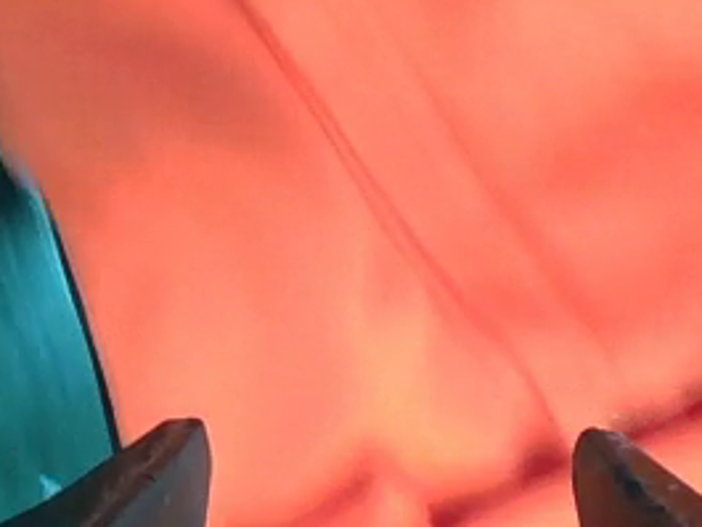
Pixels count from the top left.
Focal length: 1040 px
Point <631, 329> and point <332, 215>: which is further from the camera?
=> Measured from the camera, the farther of point <631, 329> and point <332, 215> is point <631, 329>.
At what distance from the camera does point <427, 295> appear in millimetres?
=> The range from the camera to point <427, 295> is 215mm.
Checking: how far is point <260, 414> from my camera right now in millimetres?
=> Along the camera's viewing axis, point <260, 414> is 209mm out.
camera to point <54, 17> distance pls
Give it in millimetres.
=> The distance from the camera to point <54, 17> is 161mm.
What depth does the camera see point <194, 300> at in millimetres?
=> Measured from the camera, point <194, 300> is 193mm away.
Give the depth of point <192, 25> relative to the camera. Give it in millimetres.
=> Looking through the camera, point <192, 25> is about 172mm away.
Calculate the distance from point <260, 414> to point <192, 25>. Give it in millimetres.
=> The distance from point <260, 414> to point <192, 25> is 79mm.
